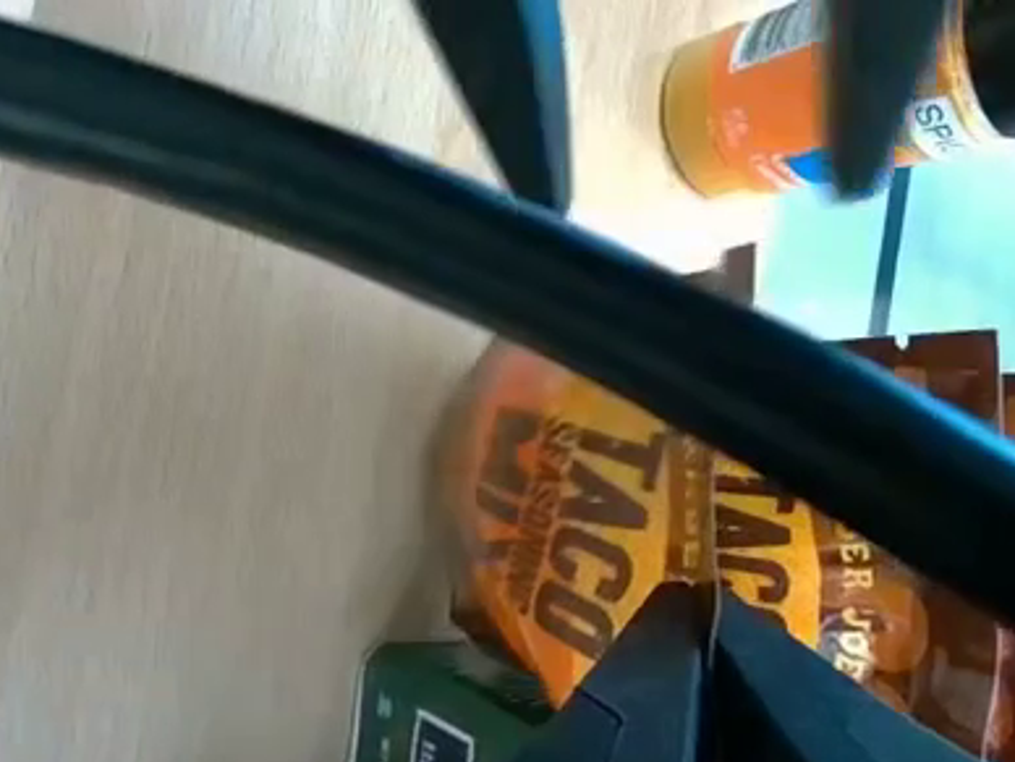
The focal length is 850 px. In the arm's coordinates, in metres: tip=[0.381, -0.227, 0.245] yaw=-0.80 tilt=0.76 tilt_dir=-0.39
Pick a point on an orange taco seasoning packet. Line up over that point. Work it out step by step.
Orange taco seasoning packet: pixel (602, 535)
Where the gripper would land: (589, 590)
Gap right in the image ≈ -0.001 m
Gap up in the image ≈ 0.009 m
Image right, in the arm's axes = (cos(yaw), sin(yaw)) = (cos(-0.80), sin(-0.80)) = (0.697, -0.717)
Image up, in the arm's axes = (-sin(yaw), cos(yaw)) = (0.717, 0.697)
Move = gap right × image right + gap up × image up = -0.001 × (0.697, -0.717) + 0.009 × (0.717, 0.697) = (0.006, 0.007) m
Target = tip + move = (0.381, -0.227) + (0.006, 0.007) = (0.387, -0.220) m
Length of the move = √(0.006² + 0.007²) = 0.009 m
Lined up to begin with (within 0.02 m)? 0.009 < 0.02, so yes
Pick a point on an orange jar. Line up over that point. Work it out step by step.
Orange jar: pixel (783, 106)
Where the gripper would land: (589, 590)
Gap right in the image ≈ 0.097 m
Gap up in the image ≈ 0.103 m
Image right, in the arm's axes = (cos(yaw), sin(yaw)) = (cos(-0.80), sin(-0.80)) = (0.697, -0.717)
Image up, in the arm's axes = (-sin(yaw), cos(yaw)) = (0.717, 0.697)
Move = gap right × image right + gap up × image up = 0.097 × (0.697, -0.717) + 0.103 × (0.717, 0.697) = (0.141, 0.002) m
Target = tip + move = (0.381, -0.227) + (0.141, 0.002) = (0.522, -0.225) m
Length of the move = √(0.141² + 0.002²) = 0.141 m
Lined up to begin with (within 0.02 m)? 0.141 ≥ 0.02, so no
